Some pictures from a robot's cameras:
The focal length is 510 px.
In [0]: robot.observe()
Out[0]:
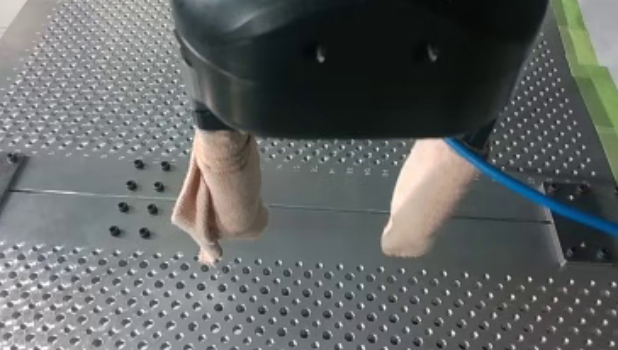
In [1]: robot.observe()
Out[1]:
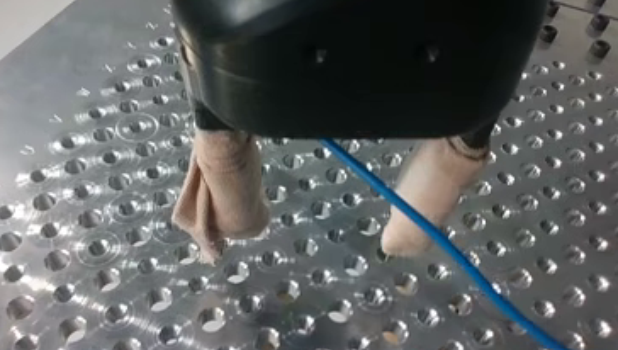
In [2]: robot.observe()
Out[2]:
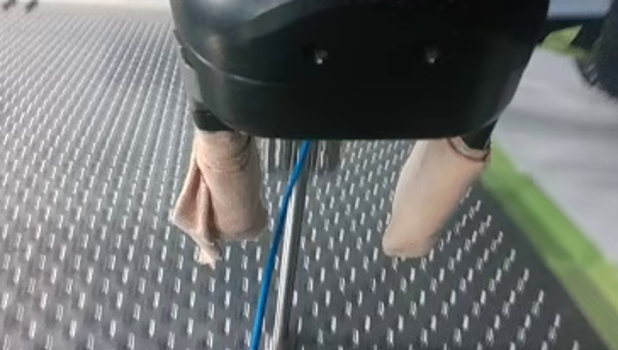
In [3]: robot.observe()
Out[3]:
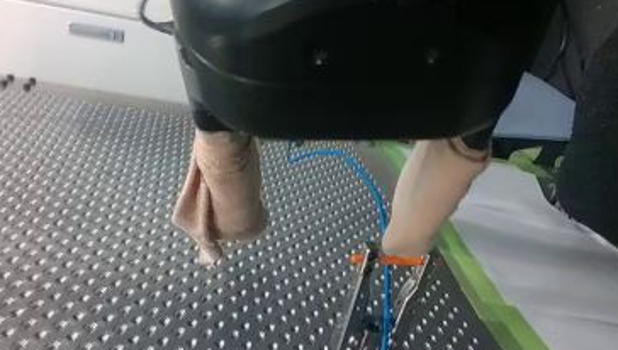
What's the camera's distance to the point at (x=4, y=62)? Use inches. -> 36.6 inches
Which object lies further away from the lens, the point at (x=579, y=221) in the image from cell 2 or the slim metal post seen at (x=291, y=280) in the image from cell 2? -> The point at (x=579, y=221) in the image from cell 2
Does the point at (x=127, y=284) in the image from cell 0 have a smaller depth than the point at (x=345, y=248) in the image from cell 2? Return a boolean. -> False
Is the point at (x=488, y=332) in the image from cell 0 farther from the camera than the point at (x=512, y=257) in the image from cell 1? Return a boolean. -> True
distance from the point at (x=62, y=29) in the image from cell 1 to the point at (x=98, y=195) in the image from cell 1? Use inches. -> 4.5 inches
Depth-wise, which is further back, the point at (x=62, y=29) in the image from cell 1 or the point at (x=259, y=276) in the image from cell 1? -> The point at (x=62, y=29) in the image from cell 1
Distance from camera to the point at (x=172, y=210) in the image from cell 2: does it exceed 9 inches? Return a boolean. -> True
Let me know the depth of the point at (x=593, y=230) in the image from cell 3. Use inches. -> 32.0 inches
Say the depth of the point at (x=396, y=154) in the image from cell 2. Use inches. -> 18.8 inches
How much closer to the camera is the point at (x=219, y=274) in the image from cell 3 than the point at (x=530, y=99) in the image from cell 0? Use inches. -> 8.5 inches
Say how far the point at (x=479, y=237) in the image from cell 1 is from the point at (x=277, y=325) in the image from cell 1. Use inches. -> 3.6 inches
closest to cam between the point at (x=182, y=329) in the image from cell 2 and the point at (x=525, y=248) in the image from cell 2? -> The point at (x=182, y=329) in the image from cell 2
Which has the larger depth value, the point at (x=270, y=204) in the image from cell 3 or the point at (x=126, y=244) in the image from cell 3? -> The point at (x=270, y=204) in the image from cell 3
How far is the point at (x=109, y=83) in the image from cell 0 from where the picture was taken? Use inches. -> 26.2 inches
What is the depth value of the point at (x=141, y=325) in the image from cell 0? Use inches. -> 18.0 inches
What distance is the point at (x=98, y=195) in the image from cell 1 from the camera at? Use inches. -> 8.1 inches
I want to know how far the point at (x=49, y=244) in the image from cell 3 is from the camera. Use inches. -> 16.9 inches
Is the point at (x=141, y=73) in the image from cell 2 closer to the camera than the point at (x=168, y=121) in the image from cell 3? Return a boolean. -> True
